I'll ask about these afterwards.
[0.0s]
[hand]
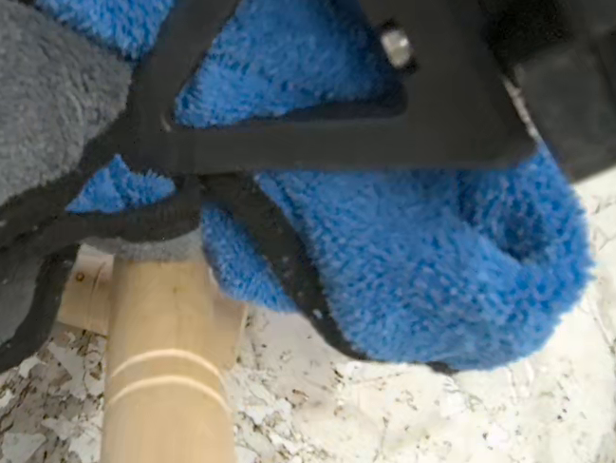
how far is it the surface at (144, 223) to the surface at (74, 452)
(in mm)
104
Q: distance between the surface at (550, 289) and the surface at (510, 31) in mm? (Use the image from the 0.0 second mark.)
44
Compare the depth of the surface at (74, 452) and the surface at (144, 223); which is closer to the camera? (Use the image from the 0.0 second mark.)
surface at (144, 223)
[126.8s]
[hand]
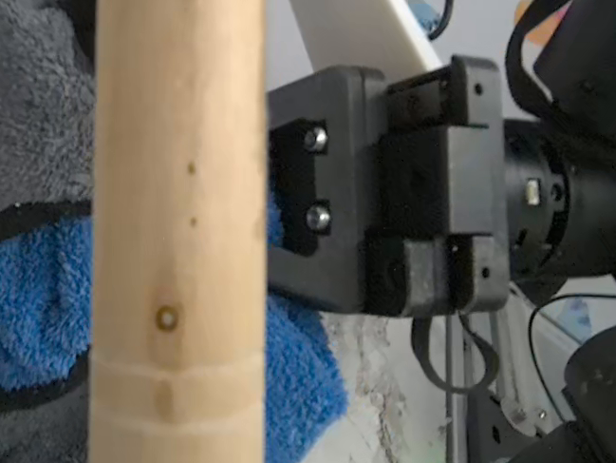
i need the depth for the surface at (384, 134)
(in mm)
181
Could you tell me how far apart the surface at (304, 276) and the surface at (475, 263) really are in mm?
40
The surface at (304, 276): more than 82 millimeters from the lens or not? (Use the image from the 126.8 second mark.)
Yes
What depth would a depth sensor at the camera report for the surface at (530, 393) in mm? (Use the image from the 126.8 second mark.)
562
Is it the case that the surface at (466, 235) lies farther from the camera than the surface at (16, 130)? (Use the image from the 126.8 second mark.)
Yes
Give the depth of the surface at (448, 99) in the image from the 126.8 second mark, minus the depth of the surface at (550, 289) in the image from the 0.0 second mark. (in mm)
49
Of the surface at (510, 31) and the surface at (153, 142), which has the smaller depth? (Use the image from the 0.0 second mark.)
surface at (510, 31)
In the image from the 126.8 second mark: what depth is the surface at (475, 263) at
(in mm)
168
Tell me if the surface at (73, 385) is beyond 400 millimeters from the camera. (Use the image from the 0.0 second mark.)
No
